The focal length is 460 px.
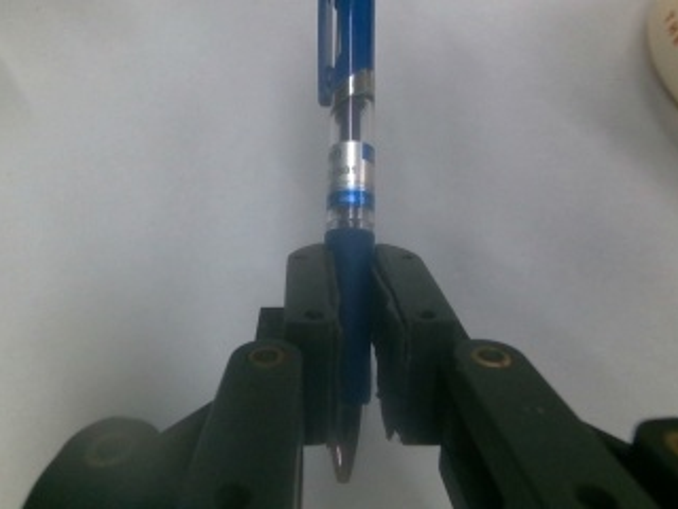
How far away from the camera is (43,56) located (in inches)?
7.50

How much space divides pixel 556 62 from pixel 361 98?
0.113 meters

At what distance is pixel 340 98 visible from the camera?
10.0 centimetres

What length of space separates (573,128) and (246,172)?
0.116 meters

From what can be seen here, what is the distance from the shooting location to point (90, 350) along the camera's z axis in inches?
5.77

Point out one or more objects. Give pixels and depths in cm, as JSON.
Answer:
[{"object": "blue pen", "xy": [346, 160], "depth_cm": 9.6}]

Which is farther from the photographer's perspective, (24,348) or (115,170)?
(115,170)

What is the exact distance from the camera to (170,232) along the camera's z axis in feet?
0.523

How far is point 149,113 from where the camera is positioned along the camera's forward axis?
17.7cm

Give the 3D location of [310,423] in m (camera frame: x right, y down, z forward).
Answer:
(-0.005, 0.028, 0.075)

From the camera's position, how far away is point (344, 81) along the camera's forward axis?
10.0 centimetres

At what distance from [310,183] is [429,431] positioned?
106 millimetres

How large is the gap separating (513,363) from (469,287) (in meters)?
0.082

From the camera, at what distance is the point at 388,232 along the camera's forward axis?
6.12 inches

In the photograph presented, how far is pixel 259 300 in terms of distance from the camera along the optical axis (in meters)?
0.150

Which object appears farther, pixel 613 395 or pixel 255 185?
pixel 255 185

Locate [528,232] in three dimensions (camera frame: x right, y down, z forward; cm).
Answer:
(6.1, -0.7, 15.3)

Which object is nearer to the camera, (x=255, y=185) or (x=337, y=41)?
(x=337, y=41)
